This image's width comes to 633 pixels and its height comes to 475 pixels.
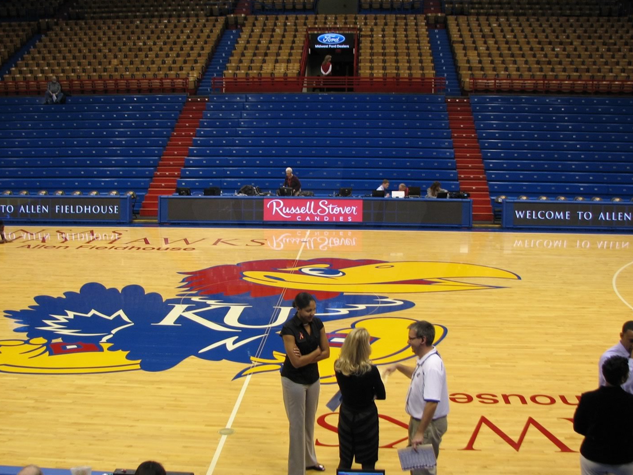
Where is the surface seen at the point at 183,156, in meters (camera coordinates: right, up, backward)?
(-4.95, 3.02, -24.05)

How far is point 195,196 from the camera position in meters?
20.3

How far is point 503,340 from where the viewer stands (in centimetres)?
910

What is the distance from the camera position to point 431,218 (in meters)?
20.1

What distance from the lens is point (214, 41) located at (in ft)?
98.5

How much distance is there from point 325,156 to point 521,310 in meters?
13.9

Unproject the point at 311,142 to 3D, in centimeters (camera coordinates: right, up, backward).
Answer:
(-20, 355, -2423)

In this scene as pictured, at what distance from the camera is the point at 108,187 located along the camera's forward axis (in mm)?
22998

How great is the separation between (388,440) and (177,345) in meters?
3.82

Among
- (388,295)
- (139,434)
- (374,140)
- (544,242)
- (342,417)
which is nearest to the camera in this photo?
(342,417)

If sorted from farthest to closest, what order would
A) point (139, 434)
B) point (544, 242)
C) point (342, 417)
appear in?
point (544, 242) > point (139, 434) > point (342, 417)

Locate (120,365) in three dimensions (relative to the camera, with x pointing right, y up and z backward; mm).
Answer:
(-2472, -1610, -8095)

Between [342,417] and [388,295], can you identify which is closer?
[342,417]

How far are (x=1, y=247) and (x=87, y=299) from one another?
261 inches

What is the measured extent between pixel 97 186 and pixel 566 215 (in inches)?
624

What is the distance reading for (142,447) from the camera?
19.4 ft

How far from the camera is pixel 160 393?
7.23 metres

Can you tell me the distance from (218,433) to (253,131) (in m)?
19.6

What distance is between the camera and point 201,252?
1551cm

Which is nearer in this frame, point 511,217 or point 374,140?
point 511,217

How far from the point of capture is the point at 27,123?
2583 centimetres

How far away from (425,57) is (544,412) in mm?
23304

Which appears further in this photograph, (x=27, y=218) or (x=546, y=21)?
(x=546, y=21)
